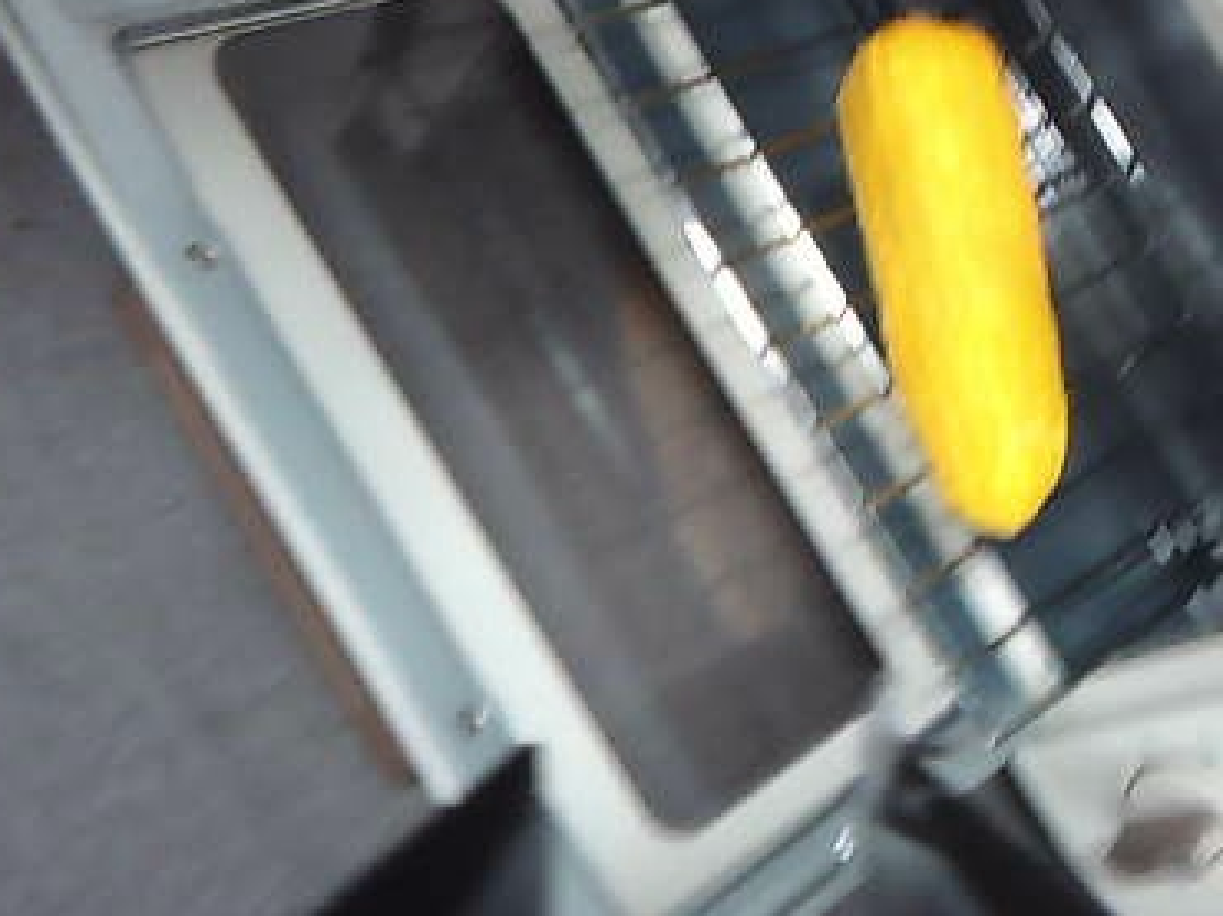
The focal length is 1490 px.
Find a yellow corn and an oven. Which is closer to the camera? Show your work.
Yellow corn: pixel (933, 137), depth: about 36.1 cm
Oven: pixel (454, 153), depth: about 42.3 cm
Compare the depths: 36.1 < 42.3
Closer to the camera: yellow corn
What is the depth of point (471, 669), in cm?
33.7
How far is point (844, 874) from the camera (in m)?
0.37
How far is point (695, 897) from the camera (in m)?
0.35
